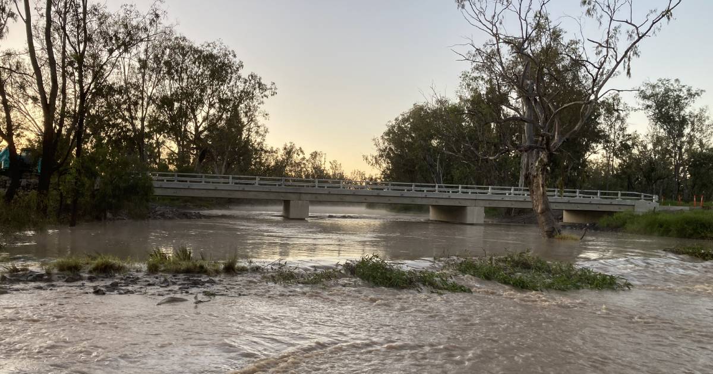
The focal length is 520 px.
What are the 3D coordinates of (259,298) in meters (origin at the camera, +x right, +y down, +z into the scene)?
(-1.52, 1.76, 8.14)

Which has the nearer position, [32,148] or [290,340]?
[290,340]

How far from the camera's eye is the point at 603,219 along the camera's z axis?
39094mm

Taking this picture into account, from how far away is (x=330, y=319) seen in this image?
704 centimetres

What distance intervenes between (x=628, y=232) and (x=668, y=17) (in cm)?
1649

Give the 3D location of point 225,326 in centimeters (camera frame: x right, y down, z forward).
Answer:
(-161, 171, 634)

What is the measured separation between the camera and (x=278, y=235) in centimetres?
2302

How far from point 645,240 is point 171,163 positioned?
42170 millimetres

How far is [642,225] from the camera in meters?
33.1

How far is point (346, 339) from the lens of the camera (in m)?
6.09

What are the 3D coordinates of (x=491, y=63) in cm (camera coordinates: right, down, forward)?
(663, -608, 2536)

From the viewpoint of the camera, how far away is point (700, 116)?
61781 millimetres

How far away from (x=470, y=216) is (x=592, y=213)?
1380 cm

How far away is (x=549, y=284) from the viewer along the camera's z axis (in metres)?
10.1

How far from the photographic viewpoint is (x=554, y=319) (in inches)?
295

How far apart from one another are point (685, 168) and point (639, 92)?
12.0 metres

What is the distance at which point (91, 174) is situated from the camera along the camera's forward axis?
25.7m

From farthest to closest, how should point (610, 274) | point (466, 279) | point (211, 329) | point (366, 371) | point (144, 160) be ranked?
point (144, 160) → point (610, 274) → point (466, 279) → point (211, 329) → point (366, 371)

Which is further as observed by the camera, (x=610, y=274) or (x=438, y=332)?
(x=610, y=274)

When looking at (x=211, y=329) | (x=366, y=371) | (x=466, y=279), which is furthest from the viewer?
(x=466, y=279)

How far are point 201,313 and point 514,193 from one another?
4108cm

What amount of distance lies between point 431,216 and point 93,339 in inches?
1735
